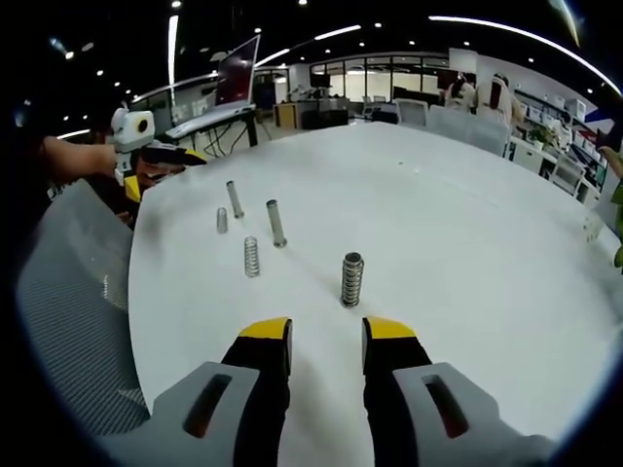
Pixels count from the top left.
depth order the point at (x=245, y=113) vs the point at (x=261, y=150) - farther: the point at (x=261, y=150)
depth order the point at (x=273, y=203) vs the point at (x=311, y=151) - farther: the point at (x=311, y=151)
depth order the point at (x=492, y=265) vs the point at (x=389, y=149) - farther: the point at (x=389, y=149)
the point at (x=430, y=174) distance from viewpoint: 40.5 centimeters
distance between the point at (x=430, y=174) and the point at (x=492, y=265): 27.9 centimeters
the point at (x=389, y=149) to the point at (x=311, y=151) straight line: 23.8 centimeters
